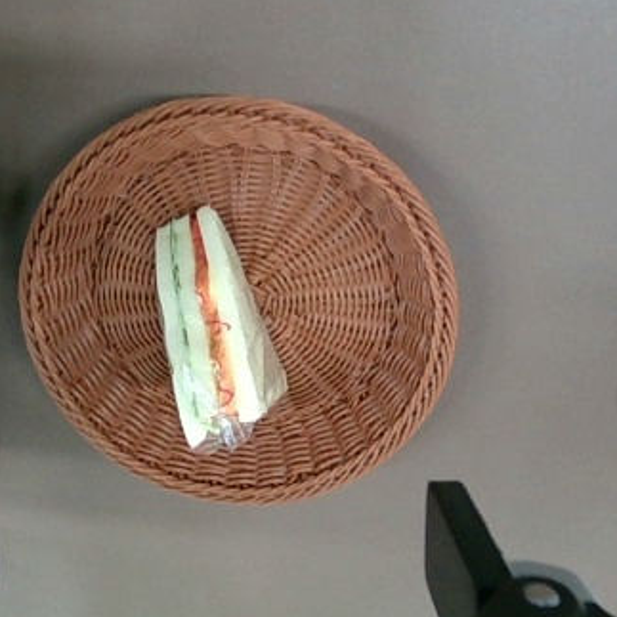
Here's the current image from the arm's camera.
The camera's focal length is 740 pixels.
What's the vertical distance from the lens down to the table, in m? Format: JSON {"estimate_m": 0.507}
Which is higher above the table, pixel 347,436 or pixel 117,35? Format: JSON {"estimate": "pixel 347,436"}
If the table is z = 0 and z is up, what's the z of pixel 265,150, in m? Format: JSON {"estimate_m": 0.016}
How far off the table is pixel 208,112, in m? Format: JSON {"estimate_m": 0.049}
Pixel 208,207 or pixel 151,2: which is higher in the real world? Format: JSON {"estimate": "pixel 208,207"}
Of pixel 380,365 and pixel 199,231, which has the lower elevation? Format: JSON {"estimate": "pixel 380,365"}
